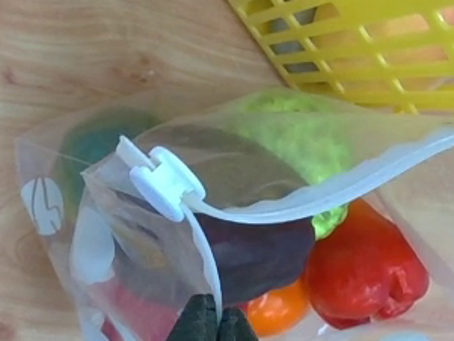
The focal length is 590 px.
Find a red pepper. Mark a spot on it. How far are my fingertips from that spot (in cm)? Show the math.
Where the fingertips would meet: at (217, 317), depth ≈ 14.9 cm
Red pepper: at (367, 275), depth ≈ 29.6 cm
Forward = object depth − fingertip depth = 29.6 − 14.9 = 14.7 cm
Right of the fingertips ≈ 7.4 cm
Down from the fingertips ≈ -0.3 cm
Distance = √(forward² + right² + down²) = √(14.7² + 7.4² + (-0.3)²) = 16.5 cm
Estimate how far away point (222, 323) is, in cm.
12.7
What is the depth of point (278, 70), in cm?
37.1
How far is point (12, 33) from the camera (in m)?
0.319
